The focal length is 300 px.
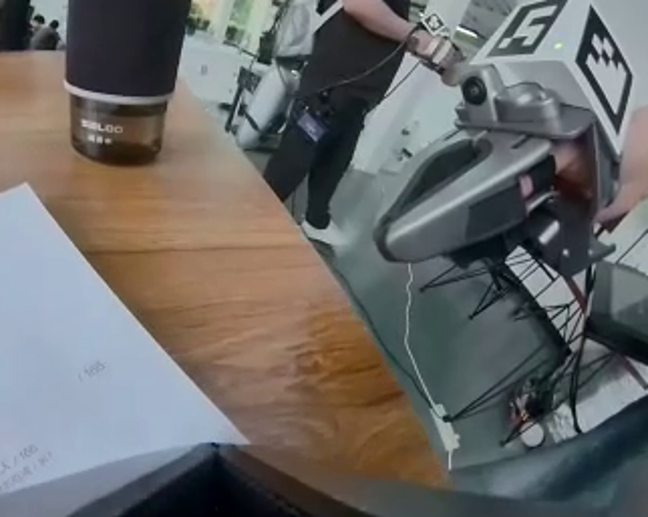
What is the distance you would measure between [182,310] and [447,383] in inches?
62.78

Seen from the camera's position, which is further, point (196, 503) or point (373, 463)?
point (373, 463)

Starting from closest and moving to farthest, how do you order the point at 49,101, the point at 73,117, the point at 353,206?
the point at 73,117, the point at 49,101, the point at 353,206

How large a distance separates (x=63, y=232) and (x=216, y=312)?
0.100m

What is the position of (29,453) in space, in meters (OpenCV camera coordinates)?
(-0.092, 0.066, 0.056)

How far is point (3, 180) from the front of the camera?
13.7cm

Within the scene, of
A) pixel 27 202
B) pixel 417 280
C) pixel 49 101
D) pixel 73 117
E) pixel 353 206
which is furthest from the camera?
pixel 353 206

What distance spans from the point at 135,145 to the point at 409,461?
290mm

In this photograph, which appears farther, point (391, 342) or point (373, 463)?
point (391, 342)

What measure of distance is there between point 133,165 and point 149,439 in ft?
0.735

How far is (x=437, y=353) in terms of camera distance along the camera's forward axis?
1.594m

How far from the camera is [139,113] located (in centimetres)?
19.4

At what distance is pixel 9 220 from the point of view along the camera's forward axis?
0.110 m

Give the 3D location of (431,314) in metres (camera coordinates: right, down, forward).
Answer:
(0.637, 0.315, 1.835)

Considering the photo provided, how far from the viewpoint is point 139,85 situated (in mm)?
178

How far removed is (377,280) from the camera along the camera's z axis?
1.820 metres

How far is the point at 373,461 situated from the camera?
5.41 inches

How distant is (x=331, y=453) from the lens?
0.424 feet

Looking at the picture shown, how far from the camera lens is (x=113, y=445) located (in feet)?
0.248

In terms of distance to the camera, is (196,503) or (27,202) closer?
(196,503)

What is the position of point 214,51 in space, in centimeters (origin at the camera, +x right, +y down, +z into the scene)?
(-99.9, -226.6, 283.2)

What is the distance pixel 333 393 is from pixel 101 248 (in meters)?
0.155

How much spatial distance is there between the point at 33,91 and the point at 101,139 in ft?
0.817
